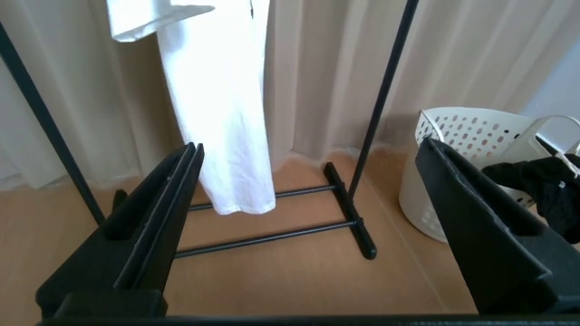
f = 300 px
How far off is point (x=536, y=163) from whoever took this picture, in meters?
0.779 m
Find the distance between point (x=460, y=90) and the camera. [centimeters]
117.3 cm
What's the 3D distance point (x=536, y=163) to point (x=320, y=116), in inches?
25.2 in
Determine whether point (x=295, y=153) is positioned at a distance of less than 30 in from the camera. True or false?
False
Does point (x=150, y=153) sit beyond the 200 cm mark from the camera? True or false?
False
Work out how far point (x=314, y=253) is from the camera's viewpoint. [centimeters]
91.4 cm
